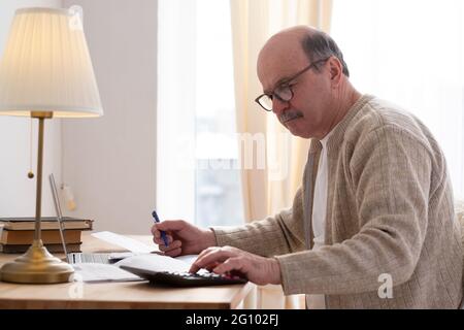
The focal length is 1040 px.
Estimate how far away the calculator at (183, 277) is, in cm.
261.5
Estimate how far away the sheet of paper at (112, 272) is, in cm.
278.8
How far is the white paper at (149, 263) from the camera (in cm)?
280.0
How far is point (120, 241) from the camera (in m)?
3.382
